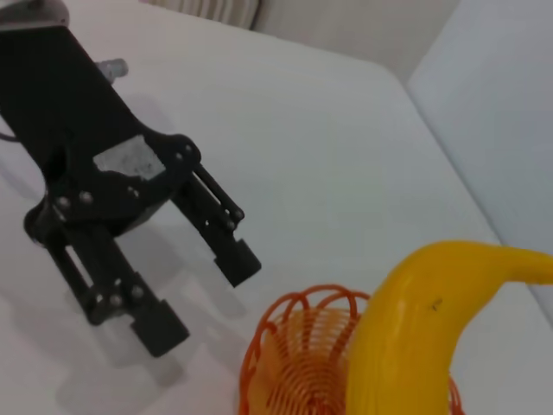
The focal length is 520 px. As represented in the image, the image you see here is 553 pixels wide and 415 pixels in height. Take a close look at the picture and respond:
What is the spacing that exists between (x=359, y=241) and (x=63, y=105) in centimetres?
24.4

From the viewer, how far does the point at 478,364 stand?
35.9cm

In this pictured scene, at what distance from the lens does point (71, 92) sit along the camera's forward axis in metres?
0.229

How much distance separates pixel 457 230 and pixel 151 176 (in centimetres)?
31.5

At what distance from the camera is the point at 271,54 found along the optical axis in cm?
56.2

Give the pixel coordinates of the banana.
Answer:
[407, 346]

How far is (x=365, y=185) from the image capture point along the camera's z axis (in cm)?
45.8

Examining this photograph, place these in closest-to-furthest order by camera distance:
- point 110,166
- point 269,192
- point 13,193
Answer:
point 110,166 → point 13,193 → point 269,192

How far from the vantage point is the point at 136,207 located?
21.6 cm

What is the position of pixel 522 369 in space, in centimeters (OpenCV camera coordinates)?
(16.9, 11.3, 37.1)

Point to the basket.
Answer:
(297, 358)

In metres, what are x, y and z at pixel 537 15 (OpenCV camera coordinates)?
(0.243, -0.183, 0.502)

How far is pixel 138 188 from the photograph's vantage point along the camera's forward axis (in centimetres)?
22.2

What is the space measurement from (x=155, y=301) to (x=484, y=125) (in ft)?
1.454

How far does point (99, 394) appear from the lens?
0.253 meters

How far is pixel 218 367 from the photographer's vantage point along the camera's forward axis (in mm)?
285

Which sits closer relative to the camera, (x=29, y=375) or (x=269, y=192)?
(x=29, y=375)

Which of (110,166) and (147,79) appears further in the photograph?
(147,79)

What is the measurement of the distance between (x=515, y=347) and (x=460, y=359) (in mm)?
57
